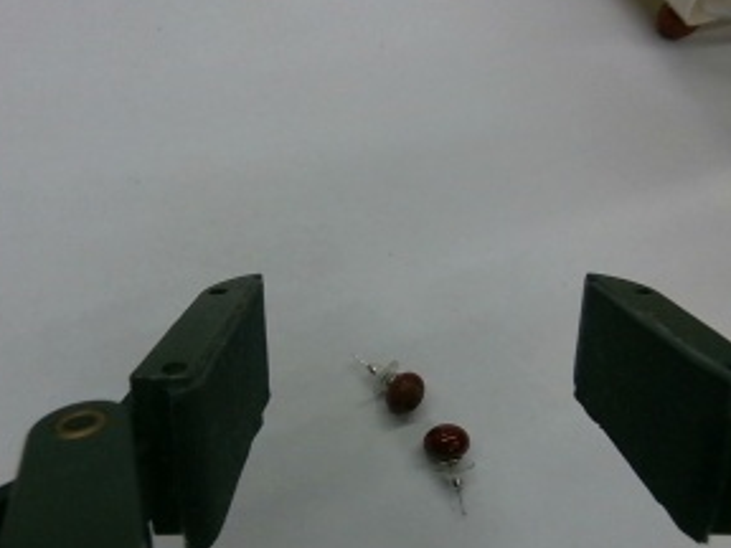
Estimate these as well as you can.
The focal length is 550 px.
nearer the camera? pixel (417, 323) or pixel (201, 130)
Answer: Pixel (417, 323)
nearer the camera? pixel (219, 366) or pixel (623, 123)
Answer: Pixel (219, 366)
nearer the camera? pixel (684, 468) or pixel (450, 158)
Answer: Pixel (684, 468)
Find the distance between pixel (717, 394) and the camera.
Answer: 6.9 cm
